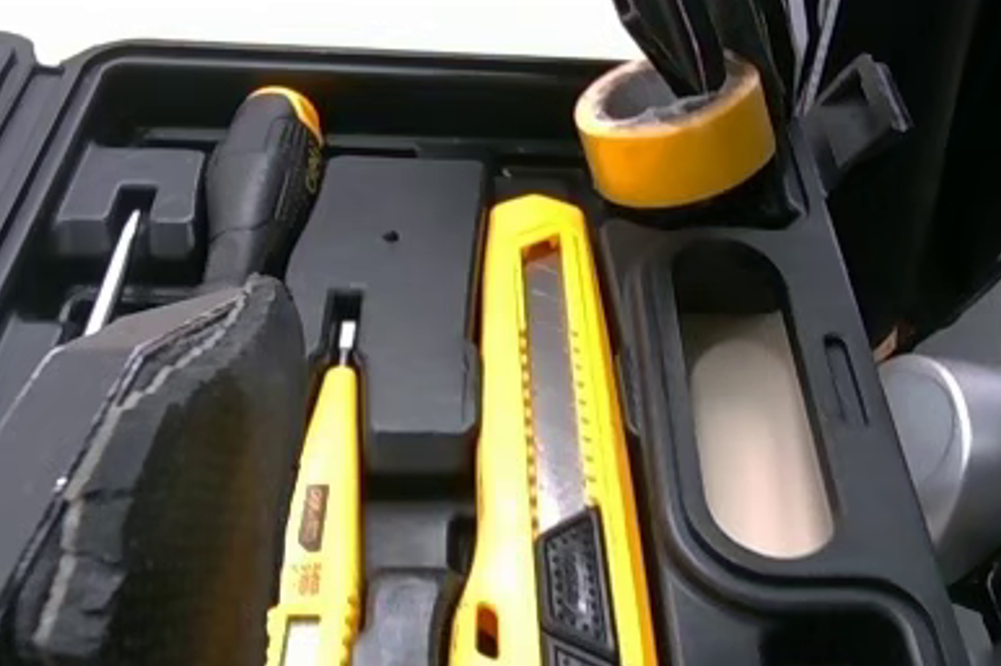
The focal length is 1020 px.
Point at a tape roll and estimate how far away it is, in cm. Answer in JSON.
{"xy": [665, 151], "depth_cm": 23.1}
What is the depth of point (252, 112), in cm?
24.7
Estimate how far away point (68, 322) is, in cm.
21.4
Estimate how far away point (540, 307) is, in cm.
22.7
